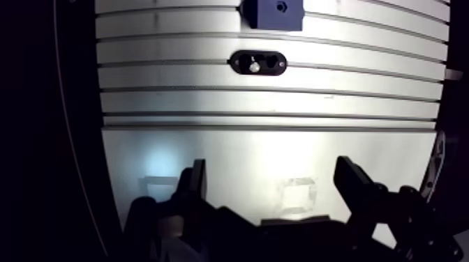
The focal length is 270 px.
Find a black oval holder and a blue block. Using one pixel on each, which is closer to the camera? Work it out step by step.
Black oval holder: pixel (274, 62), depth ≈ 46.9 cm
Blue block: pixel (266, 15), depth ≈ 38.6 cm
Compare the depths: 38.6 < 46.9
Closer: blue block
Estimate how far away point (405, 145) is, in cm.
54.0
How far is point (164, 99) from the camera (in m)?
0.503
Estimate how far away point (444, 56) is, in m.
0.470
